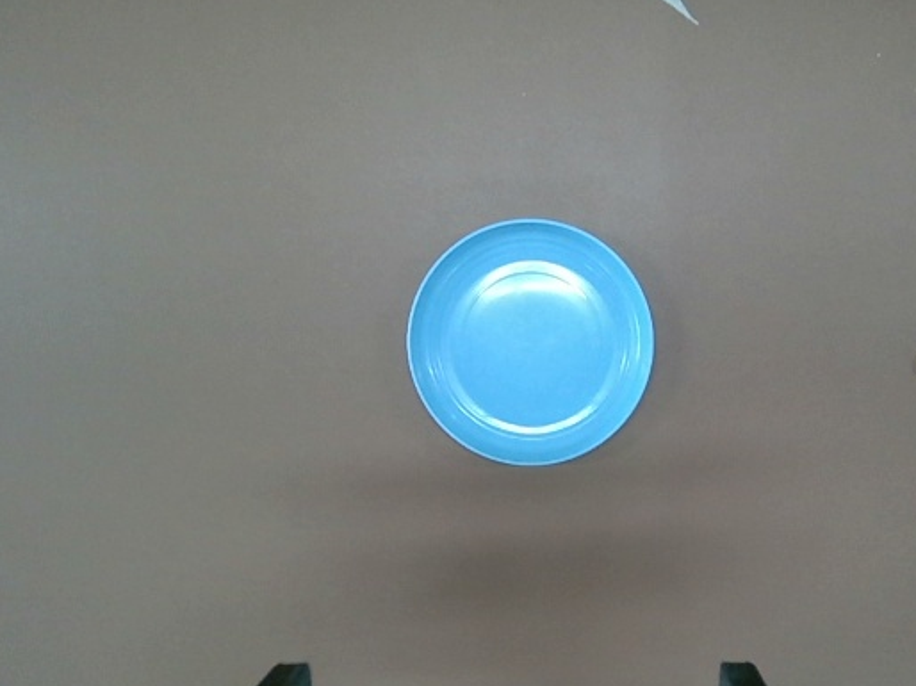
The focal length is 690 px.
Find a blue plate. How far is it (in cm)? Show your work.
Position in the image: (530, 343)
Edges: (407, 342), (653, 342)
Apparent span = 653 - 407 = 246 px
Actual span ≈ 19.7 cm
Distance = focal length · actual span / apparent span = 690 · 19.7 / 246 = 55.3 cm
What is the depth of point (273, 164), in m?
0.548
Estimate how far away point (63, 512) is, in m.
0.589
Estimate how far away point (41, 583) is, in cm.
59.8
